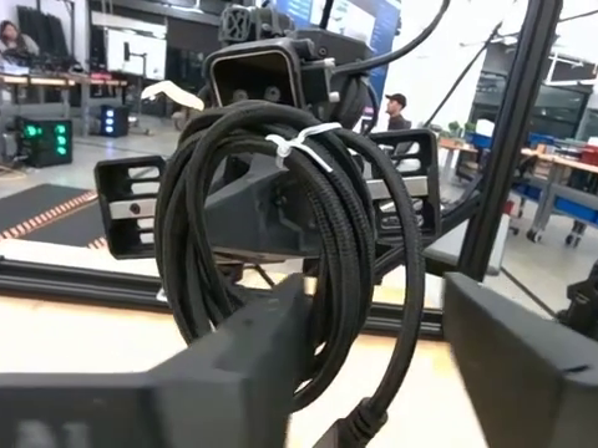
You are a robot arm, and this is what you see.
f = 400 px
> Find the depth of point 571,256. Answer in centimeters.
374.7 cm
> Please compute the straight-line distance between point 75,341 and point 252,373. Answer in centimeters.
51.1 cm
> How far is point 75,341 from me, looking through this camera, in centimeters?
49.1 cm
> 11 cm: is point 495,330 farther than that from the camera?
no
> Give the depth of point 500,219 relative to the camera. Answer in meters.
0.542 m
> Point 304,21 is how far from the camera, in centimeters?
93.6 cm
